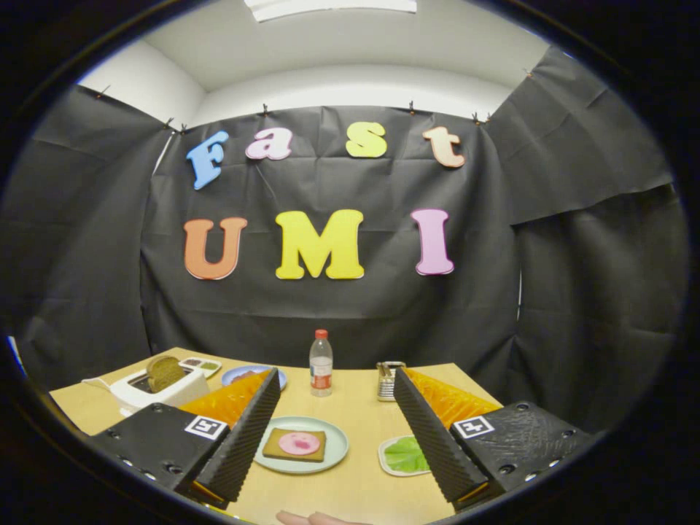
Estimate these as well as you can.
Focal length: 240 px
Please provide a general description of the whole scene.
A fisheye view shows two black grippers with orange inner parts reaching over a light wooden table that holds a white toaster with bread, a bottle, and several dishes of food, including a plate with a slice of bread topped by a round pink slice. Black cloth hangs around the table, and large colourful letters on it spell "Fast UMI". Part of a person's hand is visible at the bottom edge.
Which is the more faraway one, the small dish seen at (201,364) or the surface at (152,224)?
The surface at (152,224) is deeper.
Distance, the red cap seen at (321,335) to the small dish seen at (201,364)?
Best guess: 19.1 inches.
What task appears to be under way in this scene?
Preparing a sandwich.
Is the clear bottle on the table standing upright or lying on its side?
Standing upright.
